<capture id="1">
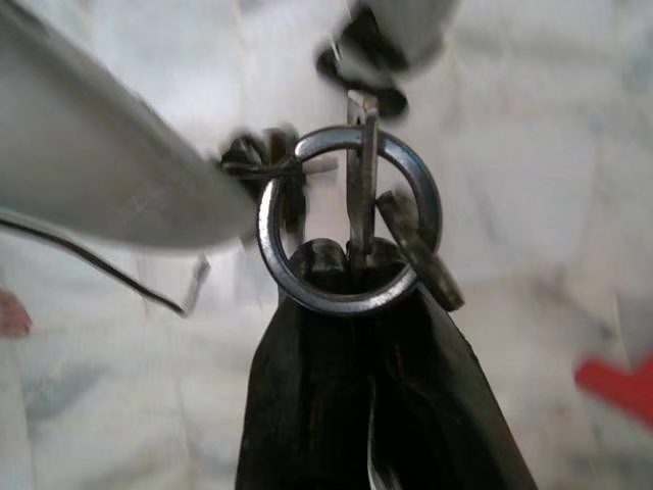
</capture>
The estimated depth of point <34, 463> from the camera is 33.2 inches.
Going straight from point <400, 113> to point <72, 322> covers 29.7 inches.
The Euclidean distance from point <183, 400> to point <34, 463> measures 13.5 inches.
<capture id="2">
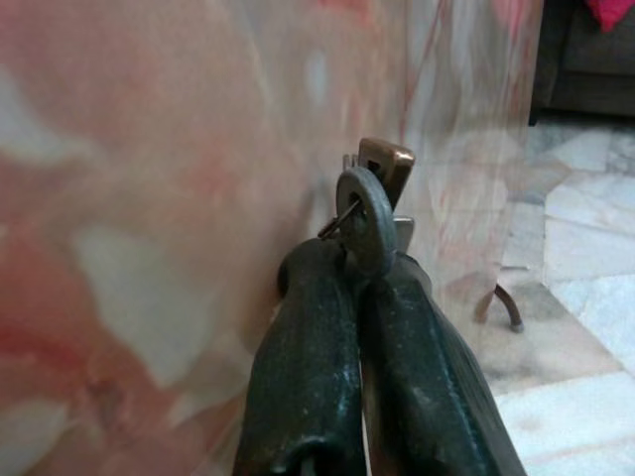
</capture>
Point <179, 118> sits 3.0 inches from the camera.
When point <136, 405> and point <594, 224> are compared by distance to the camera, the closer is point <136, 405>.
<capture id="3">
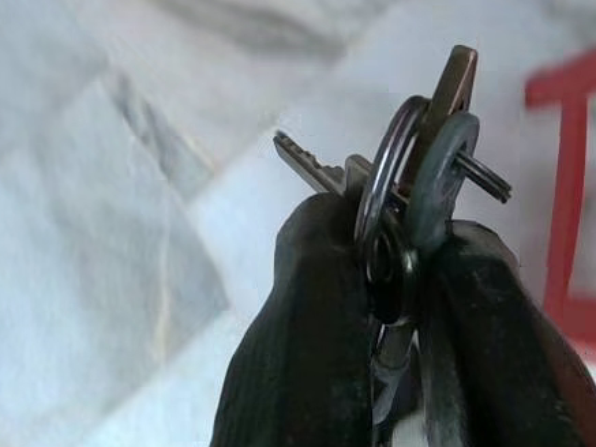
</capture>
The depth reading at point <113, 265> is 27.1 inches.
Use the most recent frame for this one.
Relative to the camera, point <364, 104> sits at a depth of 26.4 inches.
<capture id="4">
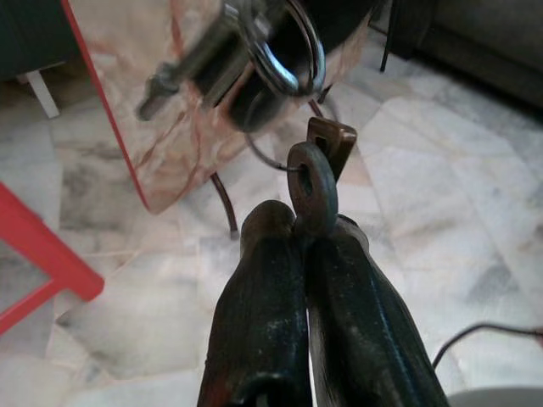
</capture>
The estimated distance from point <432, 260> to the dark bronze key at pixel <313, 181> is 40.0 inches.
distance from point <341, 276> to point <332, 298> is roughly 0.2 inches
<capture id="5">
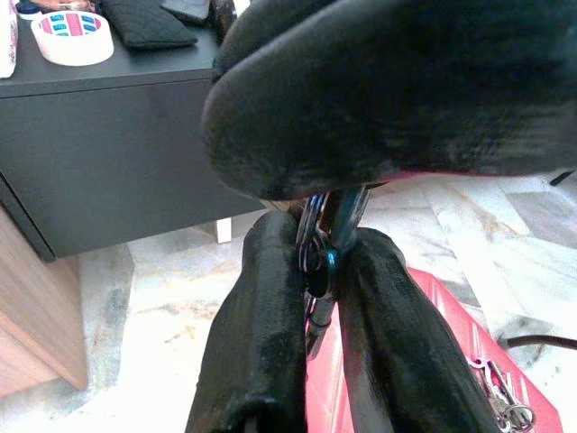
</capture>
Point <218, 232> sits 38.3 inches from the camera.
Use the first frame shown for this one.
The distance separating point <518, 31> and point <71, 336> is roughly 40.8 inches.
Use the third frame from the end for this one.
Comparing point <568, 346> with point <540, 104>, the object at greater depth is point <540, 104>.
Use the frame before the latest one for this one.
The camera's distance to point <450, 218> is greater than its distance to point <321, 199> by 39.6 inches.
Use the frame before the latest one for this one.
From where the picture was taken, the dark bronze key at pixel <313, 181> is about 2.9 inches away.
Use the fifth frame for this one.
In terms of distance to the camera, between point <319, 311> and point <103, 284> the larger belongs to point <103, 284>.
